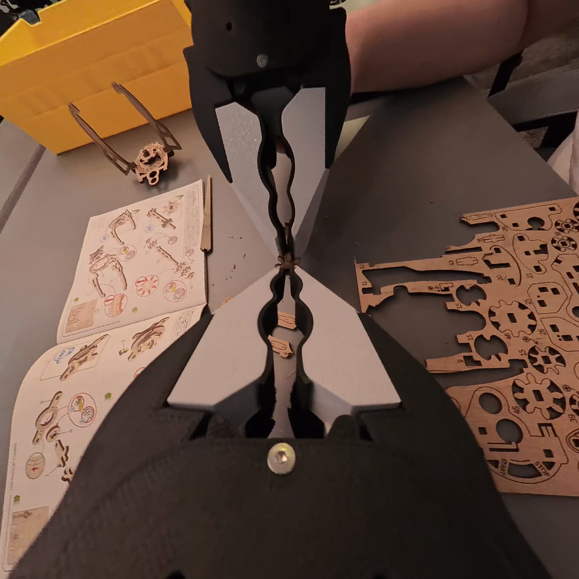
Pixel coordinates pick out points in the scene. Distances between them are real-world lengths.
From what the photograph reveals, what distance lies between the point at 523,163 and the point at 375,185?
0.111 metres

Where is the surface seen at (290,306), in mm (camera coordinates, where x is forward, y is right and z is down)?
(182, 1, 13)

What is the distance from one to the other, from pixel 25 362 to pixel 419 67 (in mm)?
453

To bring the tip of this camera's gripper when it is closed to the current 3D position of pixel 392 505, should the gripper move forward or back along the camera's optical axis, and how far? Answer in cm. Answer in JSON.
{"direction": "back", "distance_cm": 10.9}

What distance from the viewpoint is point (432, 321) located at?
0.155 metres

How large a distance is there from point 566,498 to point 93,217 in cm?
43.3

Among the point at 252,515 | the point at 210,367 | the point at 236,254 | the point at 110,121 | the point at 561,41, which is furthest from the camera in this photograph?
the point at 561,41

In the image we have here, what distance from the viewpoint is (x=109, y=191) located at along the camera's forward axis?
302mm

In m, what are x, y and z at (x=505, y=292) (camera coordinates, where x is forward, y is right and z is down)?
(0.151, 0.135, 0.002)

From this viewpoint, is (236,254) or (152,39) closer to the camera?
(236,254)

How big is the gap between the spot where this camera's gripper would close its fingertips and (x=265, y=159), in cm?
7.1

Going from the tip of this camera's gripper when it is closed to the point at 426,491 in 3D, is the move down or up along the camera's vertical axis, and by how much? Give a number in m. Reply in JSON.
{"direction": "down", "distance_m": 0.052}

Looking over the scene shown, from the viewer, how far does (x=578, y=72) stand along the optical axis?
35.5 cm

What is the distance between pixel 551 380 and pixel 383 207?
0.151 m

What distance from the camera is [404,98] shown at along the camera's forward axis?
0.258 metres

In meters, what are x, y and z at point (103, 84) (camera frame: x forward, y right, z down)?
(0.305, -0.233, -0.257)

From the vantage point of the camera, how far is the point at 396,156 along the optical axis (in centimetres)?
22.5

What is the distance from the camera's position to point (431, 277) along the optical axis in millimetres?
168

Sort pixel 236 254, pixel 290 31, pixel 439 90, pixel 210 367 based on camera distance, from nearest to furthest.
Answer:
pixel 210 367 → pixel 290 31 → pixel 236 254 → pixel 439 90

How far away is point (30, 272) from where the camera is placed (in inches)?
10.43

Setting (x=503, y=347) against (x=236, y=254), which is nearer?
(x=503, y=347)

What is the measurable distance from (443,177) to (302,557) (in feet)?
0.814

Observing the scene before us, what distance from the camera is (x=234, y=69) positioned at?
0.131 metres

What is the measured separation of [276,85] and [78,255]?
26.0 centimetres

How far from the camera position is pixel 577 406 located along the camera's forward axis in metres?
0.122

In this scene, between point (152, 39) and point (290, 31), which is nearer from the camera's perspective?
point (290, 31)

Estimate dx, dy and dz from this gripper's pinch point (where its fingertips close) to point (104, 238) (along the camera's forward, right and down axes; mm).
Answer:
(110, -200, -41)
